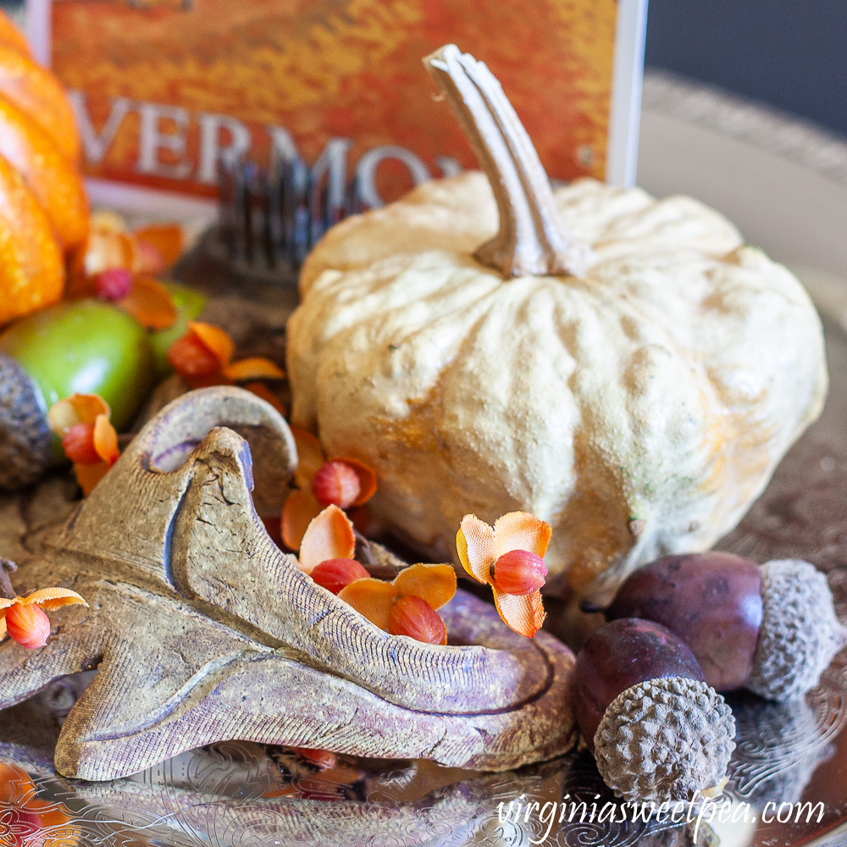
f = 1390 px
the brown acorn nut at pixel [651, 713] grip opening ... 21 millimeters.
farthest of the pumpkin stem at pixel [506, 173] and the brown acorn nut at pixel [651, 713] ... The pumpkin stem.
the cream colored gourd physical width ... 99 millimeters.
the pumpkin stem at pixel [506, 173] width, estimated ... 10 millimeters.
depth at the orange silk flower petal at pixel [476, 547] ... 236 millimeters.
